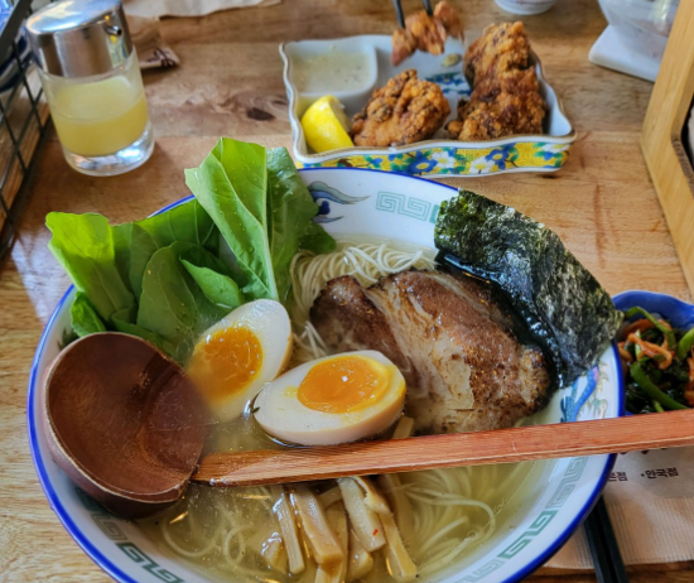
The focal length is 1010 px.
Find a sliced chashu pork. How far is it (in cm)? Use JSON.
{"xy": [439, 346], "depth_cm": 40.8}
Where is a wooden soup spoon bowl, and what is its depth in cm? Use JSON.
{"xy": [123, 422], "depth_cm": 37.0}
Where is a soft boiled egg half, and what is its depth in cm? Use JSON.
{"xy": [332, 400], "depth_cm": 38.7}
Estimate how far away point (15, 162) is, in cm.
51.5
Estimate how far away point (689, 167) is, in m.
0.479
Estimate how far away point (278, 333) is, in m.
0.413
